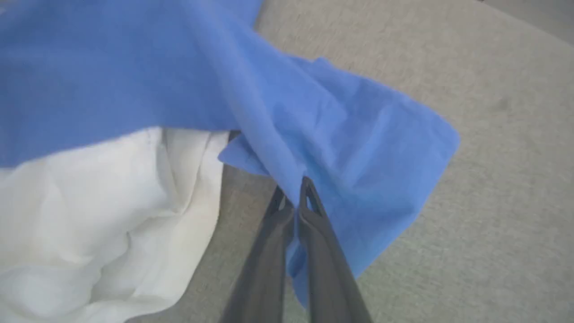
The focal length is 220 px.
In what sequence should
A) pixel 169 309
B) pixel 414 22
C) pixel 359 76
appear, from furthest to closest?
1. pixel 414 22
2. pixel 359 76
3. pixel 169 309

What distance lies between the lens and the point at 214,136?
122 millimetres

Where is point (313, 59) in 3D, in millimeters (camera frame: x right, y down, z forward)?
(17, -66, 144)

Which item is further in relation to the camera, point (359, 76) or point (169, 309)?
point (359, 76)

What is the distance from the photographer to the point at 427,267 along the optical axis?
120 mm

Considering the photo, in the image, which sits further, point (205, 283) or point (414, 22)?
point (414, 22)

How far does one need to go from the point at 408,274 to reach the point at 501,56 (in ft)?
0.565

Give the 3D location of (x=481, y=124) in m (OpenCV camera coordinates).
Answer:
(0.127, -0.024, 0.142)

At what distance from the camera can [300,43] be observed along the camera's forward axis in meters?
0.148

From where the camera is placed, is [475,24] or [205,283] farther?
[475,24]

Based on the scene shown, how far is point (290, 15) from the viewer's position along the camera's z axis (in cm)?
15.4

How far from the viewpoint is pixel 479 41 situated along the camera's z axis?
0.160 metres

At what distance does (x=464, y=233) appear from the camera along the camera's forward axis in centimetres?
12.5

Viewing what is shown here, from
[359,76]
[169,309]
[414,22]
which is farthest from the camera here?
[414,22]

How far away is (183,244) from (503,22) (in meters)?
0.281

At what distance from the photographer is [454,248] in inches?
4.85

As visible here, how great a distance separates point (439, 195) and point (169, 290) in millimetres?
156

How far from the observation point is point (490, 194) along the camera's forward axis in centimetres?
13.1

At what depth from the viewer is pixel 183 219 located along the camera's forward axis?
11.3cm

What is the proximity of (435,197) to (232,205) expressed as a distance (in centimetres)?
11.7

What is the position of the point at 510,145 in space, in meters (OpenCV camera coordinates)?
(0.145, -0.010, 0.139)

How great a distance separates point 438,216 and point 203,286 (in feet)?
0.447

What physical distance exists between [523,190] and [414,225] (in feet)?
0.259
